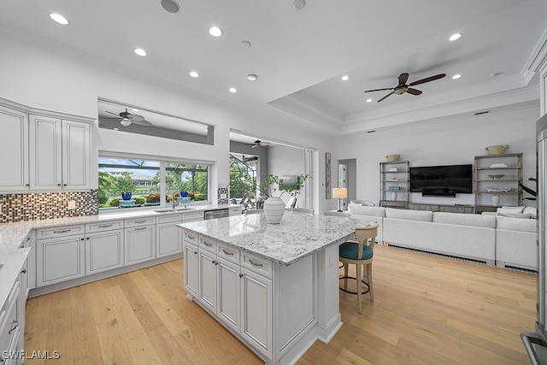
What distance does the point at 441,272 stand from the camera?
10.6 feet

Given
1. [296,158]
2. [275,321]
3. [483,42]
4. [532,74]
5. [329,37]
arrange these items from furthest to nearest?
[296,158] → [532,74] → [483,42] → [329,37] → [275,321]

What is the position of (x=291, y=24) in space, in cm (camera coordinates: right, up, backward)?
(20, 182, -246)

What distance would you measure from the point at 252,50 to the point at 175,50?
1.06 metres

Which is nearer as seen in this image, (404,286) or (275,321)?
(275,321)

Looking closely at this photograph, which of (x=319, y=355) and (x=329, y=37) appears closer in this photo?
(x=319, y=355)

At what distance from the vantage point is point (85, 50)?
2922mm

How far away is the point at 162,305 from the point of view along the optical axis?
2426 millimetres

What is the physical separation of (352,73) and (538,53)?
275cm

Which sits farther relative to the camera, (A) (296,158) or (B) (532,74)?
(A) (296,158)

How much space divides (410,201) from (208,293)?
6.71 metres

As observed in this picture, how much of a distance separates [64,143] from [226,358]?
3.26m

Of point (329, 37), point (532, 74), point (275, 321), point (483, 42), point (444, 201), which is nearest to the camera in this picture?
point (275, 321)

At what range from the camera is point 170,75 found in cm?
358

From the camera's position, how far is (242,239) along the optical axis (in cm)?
187

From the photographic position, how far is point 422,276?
3.11m

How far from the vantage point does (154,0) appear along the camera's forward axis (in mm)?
2133

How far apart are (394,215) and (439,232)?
2.49 feet

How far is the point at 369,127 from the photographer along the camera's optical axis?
6645 mm

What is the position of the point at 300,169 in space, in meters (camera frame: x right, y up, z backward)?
(1.08, 0.51, -8.59)

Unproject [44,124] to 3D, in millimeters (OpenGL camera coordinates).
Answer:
(-2879, 729, -2684)

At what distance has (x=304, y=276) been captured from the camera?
179 centimetres

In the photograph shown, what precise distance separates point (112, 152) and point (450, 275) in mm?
5511
